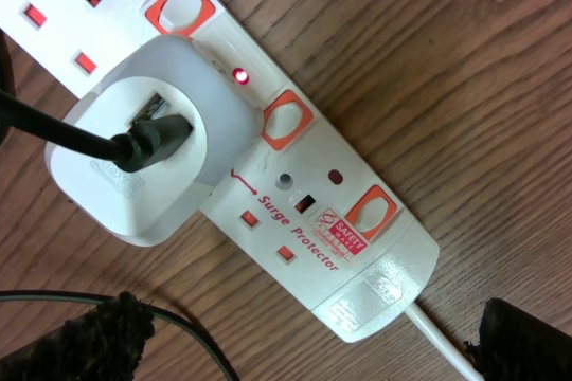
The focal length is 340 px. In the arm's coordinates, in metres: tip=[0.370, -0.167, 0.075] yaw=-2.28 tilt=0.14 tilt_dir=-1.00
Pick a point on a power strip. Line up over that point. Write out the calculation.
Power strip: at (303, 205)
Going straight down, the gripper lands at: (311, 232)
Offset right in the picture ≈ -0.003 m
Offset up in the picture ≈ 0.012 m
Picture right, in the arm's axes = (cos(yaw), sin(yaw)) = (cos(-2.28), sin(-2.28)) = (-0.651, -0.759)
Picture up, in the arm's axes = (-sin(yaw), cos(yaw)) = (0.759, -0.651)
Move = offset right · picture right + offset up · picture up = -0.003 · (-0.651, -0.759) + 0.012 · (0.759, -0.651) = (0.011, -0.006) m
New position = tip + move = (0.370, -0.167) + (0.011, -0.006) = (0.381, -0.173) m
Distance to move = √(0.011² + (-0.006)²) = 0.013 m
Lined up to begin with (within 0.02 m)? 0.013 < 0.02, so yes
